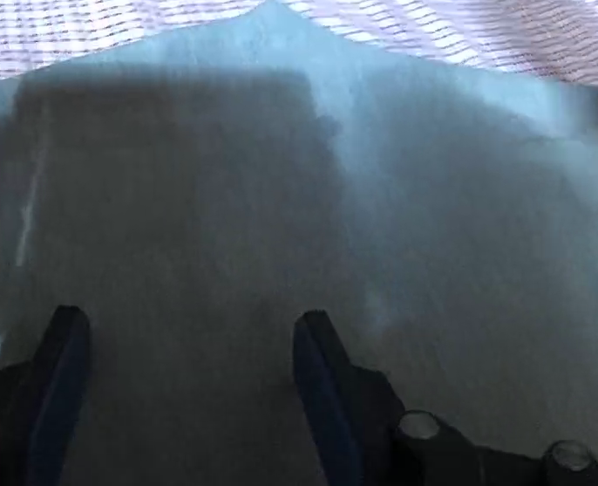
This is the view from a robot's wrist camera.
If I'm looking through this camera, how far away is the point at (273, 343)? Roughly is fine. 0.13 m
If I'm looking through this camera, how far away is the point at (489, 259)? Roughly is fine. 0.18 m
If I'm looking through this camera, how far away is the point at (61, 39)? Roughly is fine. 0.18 m
